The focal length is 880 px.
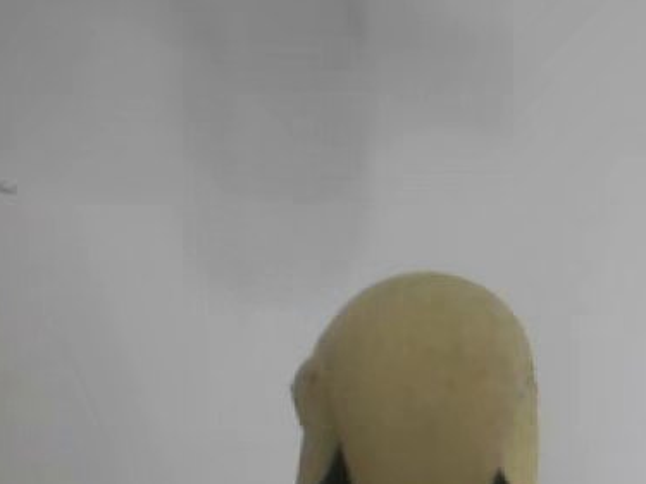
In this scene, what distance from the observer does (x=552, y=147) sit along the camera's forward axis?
0.683 feet

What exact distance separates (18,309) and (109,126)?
55 millimetres

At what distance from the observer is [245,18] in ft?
0.699

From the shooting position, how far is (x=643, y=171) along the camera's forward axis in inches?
8.11

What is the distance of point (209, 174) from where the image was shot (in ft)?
0.732

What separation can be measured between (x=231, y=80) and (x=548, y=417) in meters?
0.117

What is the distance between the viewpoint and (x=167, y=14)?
216 millimetres

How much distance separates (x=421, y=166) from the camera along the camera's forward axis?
0.703ft

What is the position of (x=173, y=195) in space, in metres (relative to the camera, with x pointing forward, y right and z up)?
(0.226, -0.037, 0.012)

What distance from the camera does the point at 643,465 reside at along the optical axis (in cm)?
22.3

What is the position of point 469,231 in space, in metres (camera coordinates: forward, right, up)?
(0.216, 0.036, 0.003)

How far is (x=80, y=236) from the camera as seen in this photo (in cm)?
23.2

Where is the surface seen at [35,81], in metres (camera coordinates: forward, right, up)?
(0.224, -0.069, 0.039)

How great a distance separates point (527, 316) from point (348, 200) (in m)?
0.054

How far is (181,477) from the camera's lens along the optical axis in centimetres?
24.4

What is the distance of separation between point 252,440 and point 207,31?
0.106m

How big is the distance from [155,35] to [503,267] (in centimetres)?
10.1

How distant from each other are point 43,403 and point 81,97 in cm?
8.3
